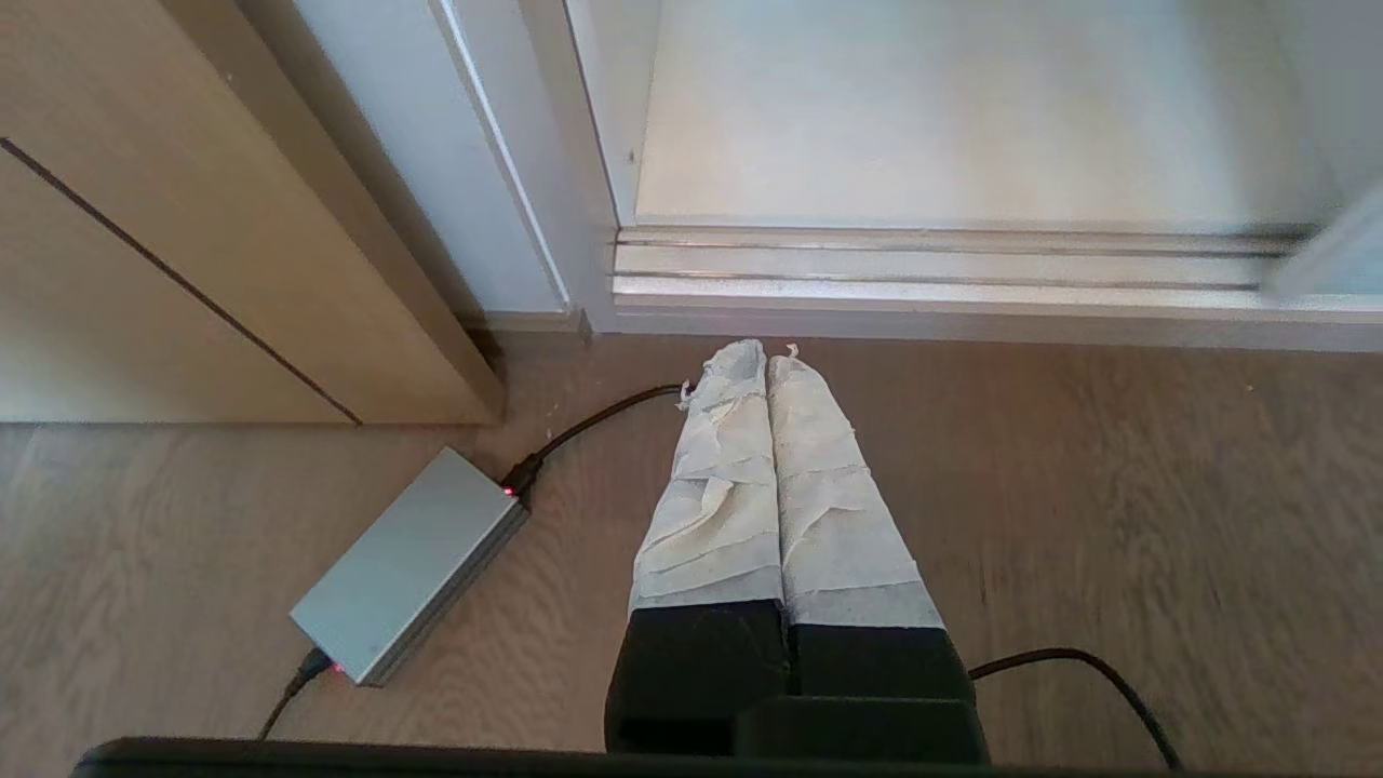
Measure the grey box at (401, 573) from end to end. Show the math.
True size ≈ 21.2 cm
Opposite edges: (329, 655), (488, 477)
Size in pixels = √((488 - 329)² + (655 - 477)²) = 239 px
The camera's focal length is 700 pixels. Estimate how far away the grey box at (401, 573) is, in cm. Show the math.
Depth = focal length × true size / size in pixels = 700 × 21.2 / 239 = 62.1 cm
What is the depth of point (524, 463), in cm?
75.6
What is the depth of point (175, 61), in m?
0.33
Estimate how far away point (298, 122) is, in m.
0.40
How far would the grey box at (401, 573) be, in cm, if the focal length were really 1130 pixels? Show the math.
Depth = focal length × true size / size in pixels = 1130 × 21.2 / 239 = 100.2 cm
